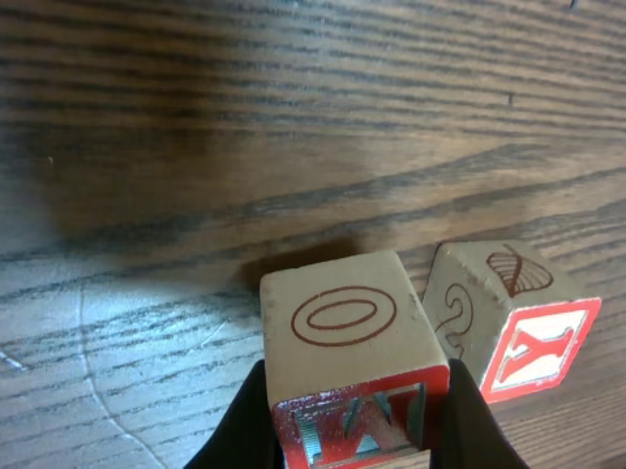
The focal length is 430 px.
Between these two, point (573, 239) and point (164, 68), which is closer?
point (164, 68)

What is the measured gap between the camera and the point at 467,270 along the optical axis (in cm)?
10.3

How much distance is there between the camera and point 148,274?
0.09m

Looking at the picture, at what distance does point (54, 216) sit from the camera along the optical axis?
0.273ft

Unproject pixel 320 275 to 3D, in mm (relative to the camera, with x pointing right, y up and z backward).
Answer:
(2, -9, -91)

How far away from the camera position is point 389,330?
76mm

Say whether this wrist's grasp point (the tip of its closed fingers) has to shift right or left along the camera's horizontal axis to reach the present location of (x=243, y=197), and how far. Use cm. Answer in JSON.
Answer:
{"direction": "left", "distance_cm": 2.3}

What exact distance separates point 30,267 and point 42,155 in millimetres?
23

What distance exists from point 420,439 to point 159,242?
2.49 inches

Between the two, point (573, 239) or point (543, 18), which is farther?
point (573, 239)

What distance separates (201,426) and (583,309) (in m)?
0.10

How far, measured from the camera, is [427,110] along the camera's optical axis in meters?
0.09

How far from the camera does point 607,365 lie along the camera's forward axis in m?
0.18

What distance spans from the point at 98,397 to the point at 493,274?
0.10 m

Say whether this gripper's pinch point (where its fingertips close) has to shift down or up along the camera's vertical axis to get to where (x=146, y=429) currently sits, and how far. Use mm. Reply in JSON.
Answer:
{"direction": "down", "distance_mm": 17}

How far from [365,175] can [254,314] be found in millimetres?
44

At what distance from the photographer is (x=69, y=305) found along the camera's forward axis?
0.09m

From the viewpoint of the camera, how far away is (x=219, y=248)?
0.10m

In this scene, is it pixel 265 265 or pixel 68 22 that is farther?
pixel 265 265

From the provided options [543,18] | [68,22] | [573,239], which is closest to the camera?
[68,22]

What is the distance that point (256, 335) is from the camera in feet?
0.36

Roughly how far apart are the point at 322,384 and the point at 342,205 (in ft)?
0.15

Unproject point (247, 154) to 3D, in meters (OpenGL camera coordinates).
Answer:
(-0.013, 0.016, -0.088)

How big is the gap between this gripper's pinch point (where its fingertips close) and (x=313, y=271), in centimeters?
2.7

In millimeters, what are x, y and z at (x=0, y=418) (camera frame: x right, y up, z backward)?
(-70, -41, -101)

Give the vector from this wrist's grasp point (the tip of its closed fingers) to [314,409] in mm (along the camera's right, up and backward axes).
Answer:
(-8, 5, 25)

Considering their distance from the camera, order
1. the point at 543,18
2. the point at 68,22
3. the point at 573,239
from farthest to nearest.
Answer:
1. the point at 573,239
2. the point at 543,18
3. the point at 68,22
